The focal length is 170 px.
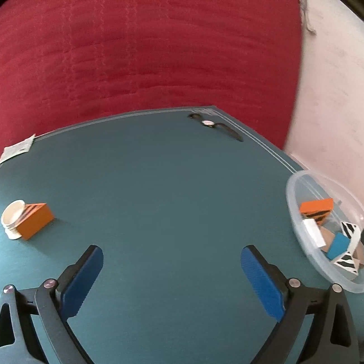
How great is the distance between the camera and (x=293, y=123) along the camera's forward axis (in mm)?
760

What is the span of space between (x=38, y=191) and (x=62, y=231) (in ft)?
0.392

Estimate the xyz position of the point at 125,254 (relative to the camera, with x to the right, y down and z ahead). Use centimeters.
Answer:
(-5.8, 7.3, 15.8)

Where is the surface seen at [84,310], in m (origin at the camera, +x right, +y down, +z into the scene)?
(-0.088, 0.115, 0.105)

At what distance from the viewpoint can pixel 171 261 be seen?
156mm

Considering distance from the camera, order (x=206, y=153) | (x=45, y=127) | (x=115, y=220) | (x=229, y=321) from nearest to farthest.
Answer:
(x=229, y=321) → (x=115, y=220) → (x=206, y=153) → (x=45, y=127)

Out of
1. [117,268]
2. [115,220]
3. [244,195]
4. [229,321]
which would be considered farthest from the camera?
[244,195]

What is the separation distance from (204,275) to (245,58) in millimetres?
693

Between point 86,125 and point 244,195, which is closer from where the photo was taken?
point 244,195

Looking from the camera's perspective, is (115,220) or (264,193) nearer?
(115,220)

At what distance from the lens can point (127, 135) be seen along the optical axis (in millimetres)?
364

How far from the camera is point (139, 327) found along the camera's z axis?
0.336ft

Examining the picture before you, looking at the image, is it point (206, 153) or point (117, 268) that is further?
point (206, 153)

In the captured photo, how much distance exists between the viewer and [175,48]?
0.426m

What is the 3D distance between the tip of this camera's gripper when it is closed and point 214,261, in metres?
0.060

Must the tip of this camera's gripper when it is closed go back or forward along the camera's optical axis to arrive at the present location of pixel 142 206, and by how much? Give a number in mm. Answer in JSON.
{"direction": "forward", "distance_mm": 84}

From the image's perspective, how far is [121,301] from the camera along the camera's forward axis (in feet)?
0.392

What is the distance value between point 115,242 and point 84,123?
1.402 feet

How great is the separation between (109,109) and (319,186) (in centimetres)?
58.1

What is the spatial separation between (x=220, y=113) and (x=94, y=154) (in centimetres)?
40.3

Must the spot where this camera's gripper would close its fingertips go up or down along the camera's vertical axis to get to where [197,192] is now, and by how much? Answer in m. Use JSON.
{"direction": "up", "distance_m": 0.032}

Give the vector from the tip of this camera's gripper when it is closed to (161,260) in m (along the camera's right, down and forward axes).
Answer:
(-0.014, 0.030, 0.030)

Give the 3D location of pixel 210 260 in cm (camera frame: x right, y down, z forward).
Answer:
(2.9, 7.8, 15.8)

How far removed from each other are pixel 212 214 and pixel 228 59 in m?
0.574

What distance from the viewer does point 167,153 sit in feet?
1.013

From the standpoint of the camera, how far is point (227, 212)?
0.688 ft

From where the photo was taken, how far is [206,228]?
7.46 inches
